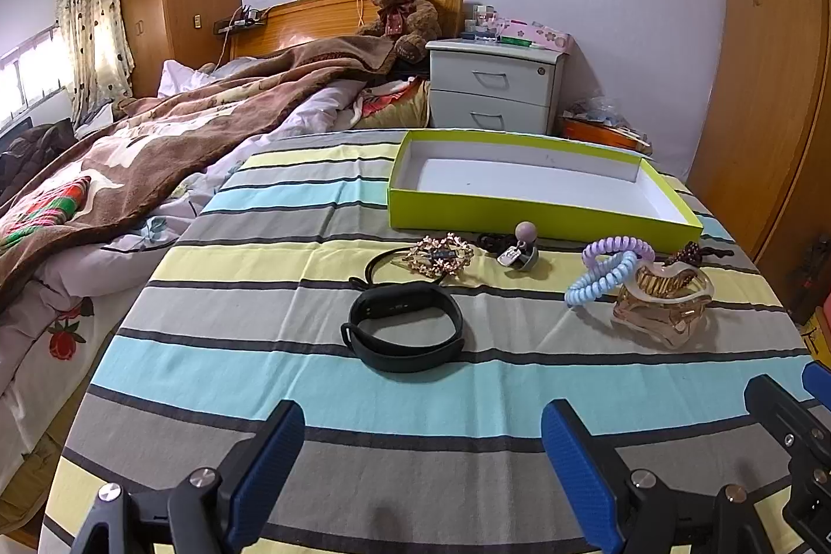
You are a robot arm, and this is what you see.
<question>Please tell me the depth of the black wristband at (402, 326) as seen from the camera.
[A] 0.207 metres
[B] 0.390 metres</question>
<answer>A</answer>
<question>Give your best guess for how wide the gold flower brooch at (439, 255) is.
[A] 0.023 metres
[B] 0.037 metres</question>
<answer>B</answer>
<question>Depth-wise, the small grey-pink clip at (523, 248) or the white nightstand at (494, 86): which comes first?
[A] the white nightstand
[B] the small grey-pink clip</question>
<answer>B</answer>
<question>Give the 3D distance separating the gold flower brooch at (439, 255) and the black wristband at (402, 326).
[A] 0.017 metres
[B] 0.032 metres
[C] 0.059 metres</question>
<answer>C</answer>
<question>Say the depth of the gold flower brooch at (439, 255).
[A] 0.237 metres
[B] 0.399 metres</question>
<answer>A</answer>
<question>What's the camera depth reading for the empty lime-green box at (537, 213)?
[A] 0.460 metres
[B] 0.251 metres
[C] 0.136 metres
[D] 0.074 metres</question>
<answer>B</answer>
